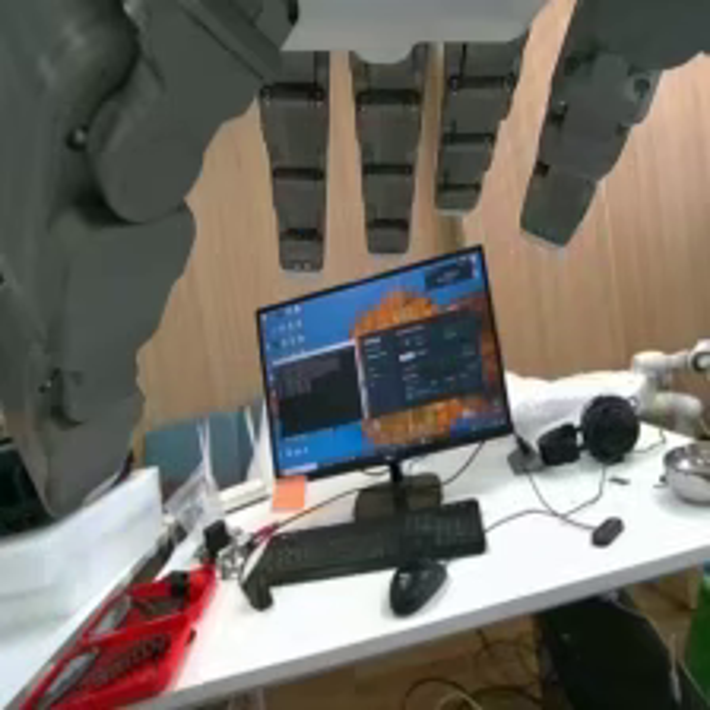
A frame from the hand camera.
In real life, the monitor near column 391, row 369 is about 0.54m long.
